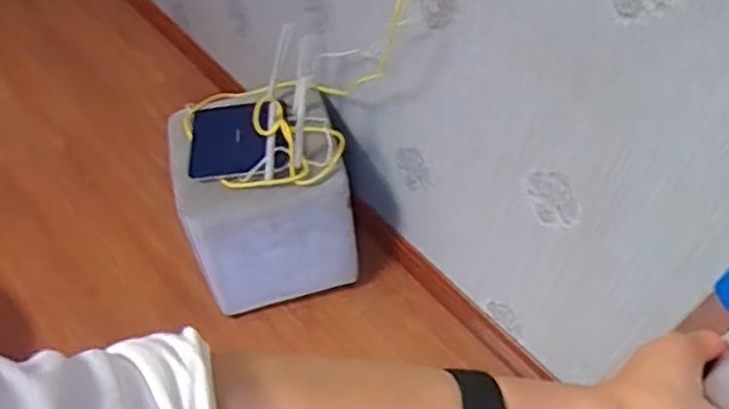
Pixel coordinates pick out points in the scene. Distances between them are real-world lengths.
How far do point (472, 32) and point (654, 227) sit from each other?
0.361 m

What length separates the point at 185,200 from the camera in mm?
1250

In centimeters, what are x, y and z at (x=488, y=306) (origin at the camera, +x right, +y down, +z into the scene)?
(23.2, 19.1, 139.3)

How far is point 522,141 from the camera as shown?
1087 mm

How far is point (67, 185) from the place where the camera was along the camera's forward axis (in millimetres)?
1853

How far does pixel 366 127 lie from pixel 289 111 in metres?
0.156

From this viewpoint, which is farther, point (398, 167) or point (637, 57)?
point (398, 167)

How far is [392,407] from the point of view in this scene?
0.358m

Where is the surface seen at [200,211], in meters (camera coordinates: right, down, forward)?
(-0.276, 0.011, 1.243)

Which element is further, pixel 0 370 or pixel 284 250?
pixel 284 250

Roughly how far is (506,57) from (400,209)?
1.615ft

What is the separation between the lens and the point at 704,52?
78.4 centimetres

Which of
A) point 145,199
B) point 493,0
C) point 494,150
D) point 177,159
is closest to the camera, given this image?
point 493,0

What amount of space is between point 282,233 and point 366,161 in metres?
0.250

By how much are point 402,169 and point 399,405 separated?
1.048 metres

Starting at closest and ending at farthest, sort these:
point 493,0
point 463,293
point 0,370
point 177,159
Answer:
point 0,370, point 493,0, point 177,159, point 463,293

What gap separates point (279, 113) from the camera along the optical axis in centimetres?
119.7

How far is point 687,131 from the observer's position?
0.853m

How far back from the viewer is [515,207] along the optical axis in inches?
46.35

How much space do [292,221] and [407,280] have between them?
1.082 feet

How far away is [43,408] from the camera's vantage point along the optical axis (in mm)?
262

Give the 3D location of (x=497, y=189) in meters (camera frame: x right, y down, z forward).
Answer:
(0.214, -0.024, 1.192)

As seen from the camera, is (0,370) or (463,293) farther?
(463,293)
